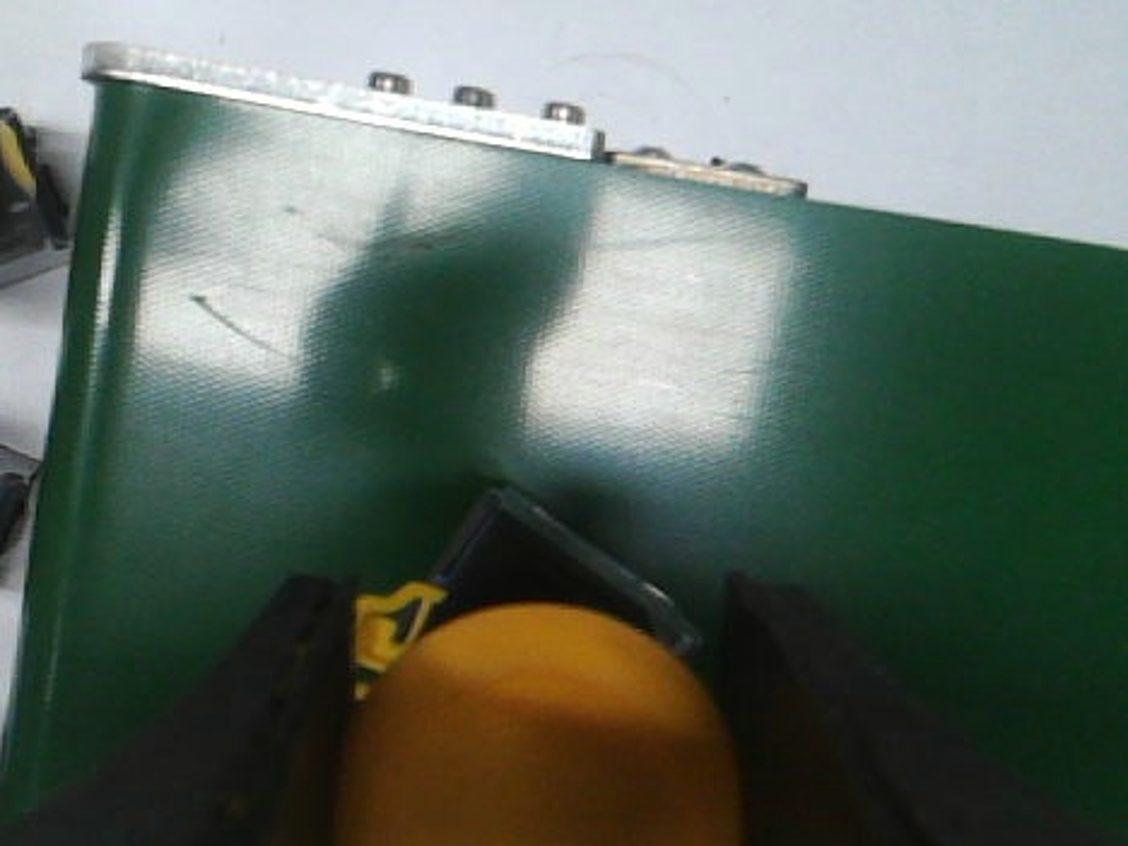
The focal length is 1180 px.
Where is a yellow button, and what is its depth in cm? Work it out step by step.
Position in the image: (536, 803)
Opposite edges: (338, 813), (738, 813)
Size in the image = 738 - 338 = 400 px
Actual size ≈ 3.8 cm
Depth = focal length · actual size / size in the image = 1180 · 3.8 / 400 = 11.2 cm
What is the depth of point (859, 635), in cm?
19.5
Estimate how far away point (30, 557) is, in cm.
18.9
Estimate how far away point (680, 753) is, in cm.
11.1
